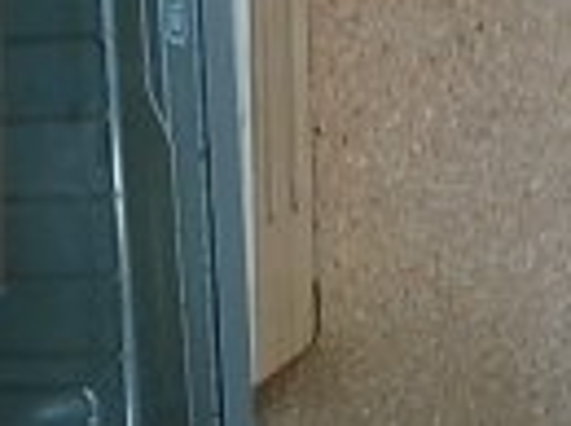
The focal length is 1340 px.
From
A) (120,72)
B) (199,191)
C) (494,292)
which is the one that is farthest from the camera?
(494,292)

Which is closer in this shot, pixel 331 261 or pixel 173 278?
pixel 173 278

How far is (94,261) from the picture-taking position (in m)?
0.296

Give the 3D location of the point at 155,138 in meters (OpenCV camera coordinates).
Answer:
(-0.030, -0.018, 0.313)

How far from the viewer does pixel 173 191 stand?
0.326 metres

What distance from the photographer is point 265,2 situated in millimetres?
374

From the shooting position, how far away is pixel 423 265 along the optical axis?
413 mm

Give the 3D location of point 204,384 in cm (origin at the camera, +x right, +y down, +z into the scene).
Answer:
(-2.1, 4.4, 34.0)

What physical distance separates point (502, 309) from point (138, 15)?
0.529 feet

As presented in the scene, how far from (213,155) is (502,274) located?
0.111 metres

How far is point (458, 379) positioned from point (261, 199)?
0.299 ft

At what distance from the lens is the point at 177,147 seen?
12.85 inches

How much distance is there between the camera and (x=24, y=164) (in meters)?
0.298

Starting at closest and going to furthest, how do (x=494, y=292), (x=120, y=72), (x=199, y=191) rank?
(x=120, y=72)
(x=199, y=191)
(x=494, y=292)

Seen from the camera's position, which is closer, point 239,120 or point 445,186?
point 239,120

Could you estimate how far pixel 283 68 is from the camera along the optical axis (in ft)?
1.279

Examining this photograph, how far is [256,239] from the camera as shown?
36.5cm

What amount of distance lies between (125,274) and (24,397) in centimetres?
4.0

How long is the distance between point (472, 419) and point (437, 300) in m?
0.037

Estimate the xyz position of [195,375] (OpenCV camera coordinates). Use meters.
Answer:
(-0.023, 0.041, 0.339)

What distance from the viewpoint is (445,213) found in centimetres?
40.9

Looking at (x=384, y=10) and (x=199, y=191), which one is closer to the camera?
(x=199, y=191)

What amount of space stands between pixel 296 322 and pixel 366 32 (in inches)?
3.54
